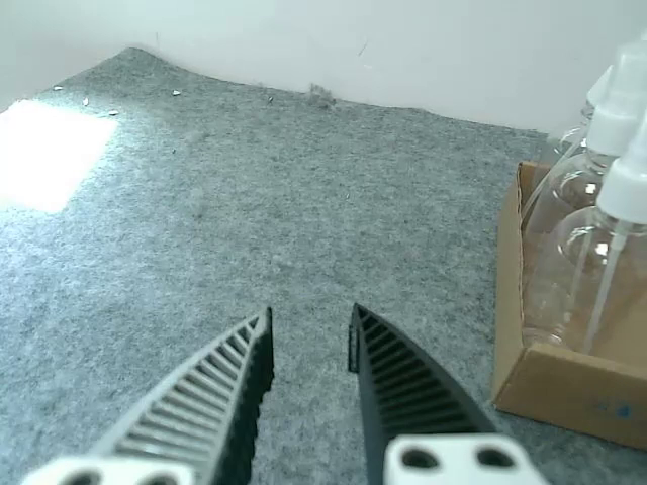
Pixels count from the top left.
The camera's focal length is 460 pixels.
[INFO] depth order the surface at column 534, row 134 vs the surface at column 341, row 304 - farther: The surface at column 534, row 134
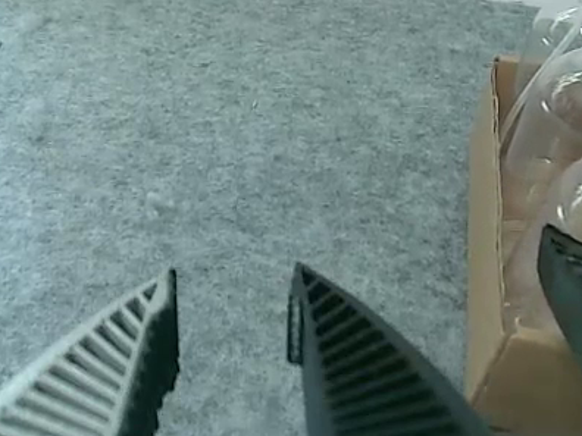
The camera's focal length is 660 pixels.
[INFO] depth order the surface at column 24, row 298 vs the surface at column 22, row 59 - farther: The surface at column 22, row 59
